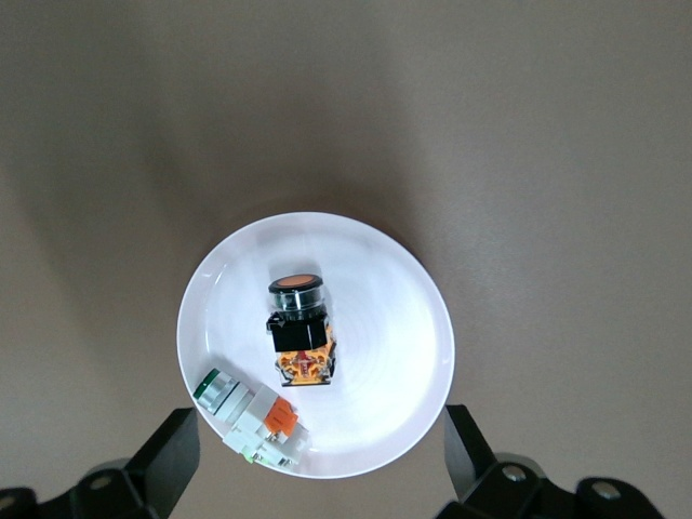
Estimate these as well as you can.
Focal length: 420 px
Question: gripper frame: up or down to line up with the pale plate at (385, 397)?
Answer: down

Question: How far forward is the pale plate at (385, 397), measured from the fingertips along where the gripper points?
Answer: 0.121 metres

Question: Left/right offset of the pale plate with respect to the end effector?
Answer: 0.037 metres right

